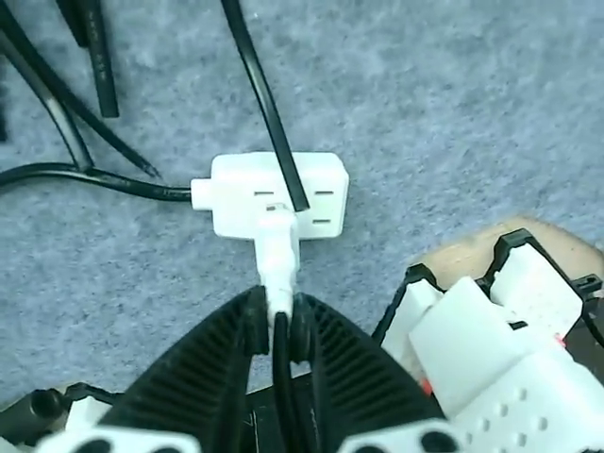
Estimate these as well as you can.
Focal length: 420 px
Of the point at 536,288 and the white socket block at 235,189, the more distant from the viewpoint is the point at 536,288.
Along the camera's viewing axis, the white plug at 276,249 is 0.139 metres out.
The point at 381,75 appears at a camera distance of 0.154 metres.
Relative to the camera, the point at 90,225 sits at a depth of 0.164 metres.
